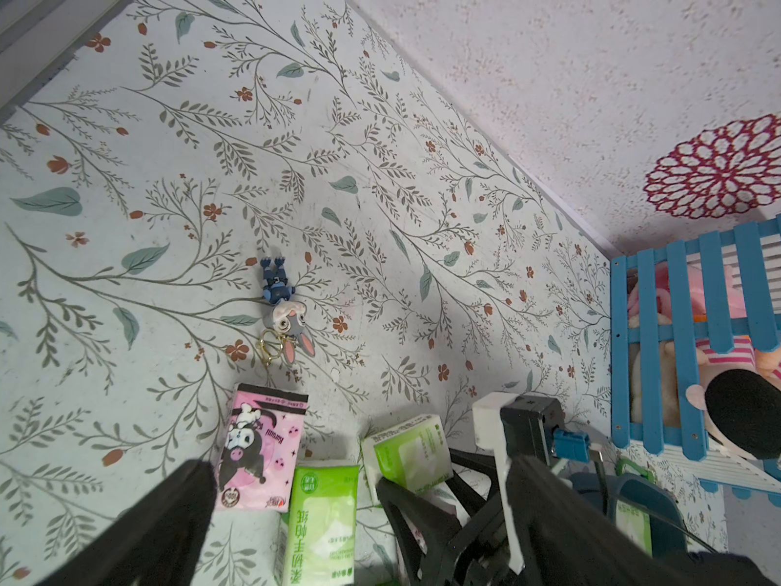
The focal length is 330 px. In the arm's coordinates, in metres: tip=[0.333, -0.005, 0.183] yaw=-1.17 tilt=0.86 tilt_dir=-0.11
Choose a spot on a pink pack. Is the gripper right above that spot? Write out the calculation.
Pink pack: pixel (257, 446)
Spot straight below the gripper: (259, 421)
Error right in the image ≈ 0.000 m
Error up in the image ≈ -0.015 m
Image right, in the arm's axes = (cos(yaw), sin(yaw)) = (cos(-1.17), sin(-1.17)) = (0.390, -0.921)
Image up, in the arm's axes = (-sin(yaw), cos(yaw)) = (0.921, 0.390)
Move = error right * image right + error up * image up = 0.000 * (0.390, -0.921) + (-0.015) * (0.921, 0.390) = (-0.014, -0.006) m
New position = tip + move = (0.333, -0.005) + (-0.014, -0.006) = (0.319, -0.011) m
Distance to move = sqrt((-0.014)^2 + (-0.006)^2) = 0.015 m
Lined up (within 0.02 m)? 0.015 < 0.02, so yes
